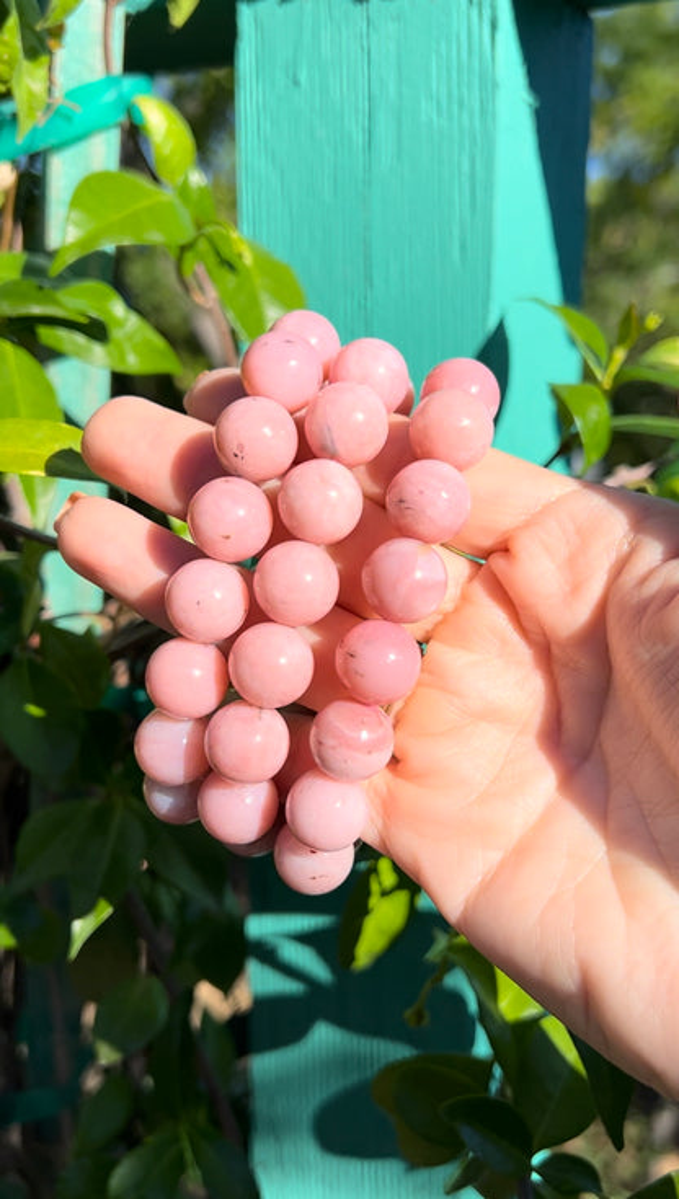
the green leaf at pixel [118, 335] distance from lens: 378 mm.
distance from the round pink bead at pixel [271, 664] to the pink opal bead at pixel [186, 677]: 18 mm.
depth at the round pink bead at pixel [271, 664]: 295 mm.
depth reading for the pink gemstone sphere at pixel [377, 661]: 296 mm.
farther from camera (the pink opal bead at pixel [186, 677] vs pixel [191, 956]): Pixel [191, 956].
